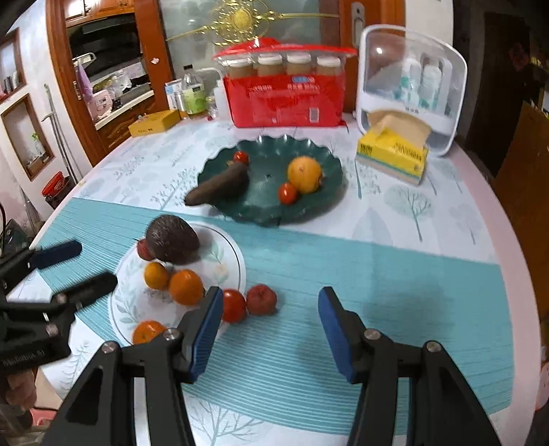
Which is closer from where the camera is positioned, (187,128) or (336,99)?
(336,99)

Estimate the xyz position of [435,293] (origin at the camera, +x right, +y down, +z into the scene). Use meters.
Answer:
(0.200, 0.084, 0.210)

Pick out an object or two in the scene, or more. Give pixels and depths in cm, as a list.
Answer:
- dark brown avocado [173,239]: 24.2 cm
- white plate [230,254]: 27.5 cm
- small red fruit [143,249]: 26.0 cm
- green scalloped plate [328,187]: 32.3 cm
- dark overripe banana [219,184]: 30.3 cm
- orange fruit [304,170]: 31.0 cm

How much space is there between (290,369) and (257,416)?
2.30 inches

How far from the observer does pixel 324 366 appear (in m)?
0.176

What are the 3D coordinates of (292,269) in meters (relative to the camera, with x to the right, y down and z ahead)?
(0.021, 0.054, 0.255)

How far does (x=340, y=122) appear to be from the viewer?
1.730 ft

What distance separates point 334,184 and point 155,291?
293 millimetres

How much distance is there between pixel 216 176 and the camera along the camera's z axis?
0.316 meters

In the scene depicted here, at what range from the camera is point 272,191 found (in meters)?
0.345

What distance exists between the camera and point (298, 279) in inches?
9.65

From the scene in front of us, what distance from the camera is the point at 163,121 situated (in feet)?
1.977

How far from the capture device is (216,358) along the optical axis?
187 mm

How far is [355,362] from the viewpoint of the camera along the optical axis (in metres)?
0.066

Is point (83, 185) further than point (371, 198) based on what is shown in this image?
Yes

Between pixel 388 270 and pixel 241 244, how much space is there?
190mm

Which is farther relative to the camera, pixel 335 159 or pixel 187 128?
pixel 187 128

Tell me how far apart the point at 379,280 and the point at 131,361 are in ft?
0.825
